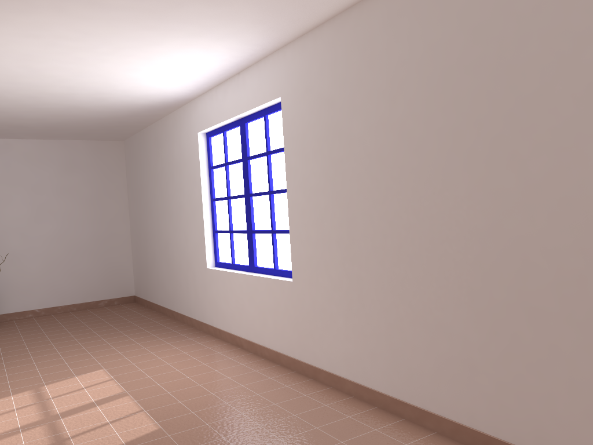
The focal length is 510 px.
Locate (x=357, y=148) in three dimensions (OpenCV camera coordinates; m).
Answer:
(0.38, -0.46, 3.23)

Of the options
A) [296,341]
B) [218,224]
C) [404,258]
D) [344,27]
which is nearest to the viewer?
[404,258]

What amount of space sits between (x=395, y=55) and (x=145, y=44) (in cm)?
181

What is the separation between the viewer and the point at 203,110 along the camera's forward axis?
524 centimetres

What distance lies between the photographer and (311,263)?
3.75 metres

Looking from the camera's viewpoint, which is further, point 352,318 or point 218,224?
point 218,224

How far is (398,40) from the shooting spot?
9.42 feet

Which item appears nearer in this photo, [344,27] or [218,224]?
[344,27]

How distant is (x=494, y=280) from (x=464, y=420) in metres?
0.78

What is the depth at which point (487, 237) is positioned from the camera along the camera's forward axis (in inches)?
96.8

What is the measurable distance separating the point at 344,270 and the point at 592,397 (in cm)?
165

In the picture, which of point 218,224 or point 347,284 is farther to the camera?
point 218,224

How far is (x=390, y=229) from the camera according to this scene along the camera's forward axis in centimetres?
303

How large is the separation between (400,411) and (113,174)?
6.17m

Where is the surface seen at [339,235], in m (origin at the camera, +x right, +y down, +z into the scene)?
(0.29, 0.09, 3.45)

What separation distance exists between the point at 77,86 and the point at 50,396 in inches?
104

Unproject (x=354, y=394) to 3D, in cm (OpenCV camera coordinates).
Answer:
(38, 114, 341)

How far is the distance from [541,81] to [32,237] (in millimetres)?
6993

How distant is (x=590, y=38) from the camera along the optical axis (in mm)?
2001

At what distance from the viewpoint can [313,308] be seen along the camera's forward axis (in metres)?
3.77

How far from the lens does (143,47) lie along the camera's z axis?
370 centimetres

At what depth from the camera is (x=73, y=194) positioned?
754 cm

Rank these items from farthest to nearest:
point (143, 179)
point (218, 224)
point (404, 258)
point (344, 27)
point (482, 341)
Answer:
1. point (143, 179)
2. point (218, 224)
3. point (344, 27)
4. point (404, 258)
5. point (482, 341)
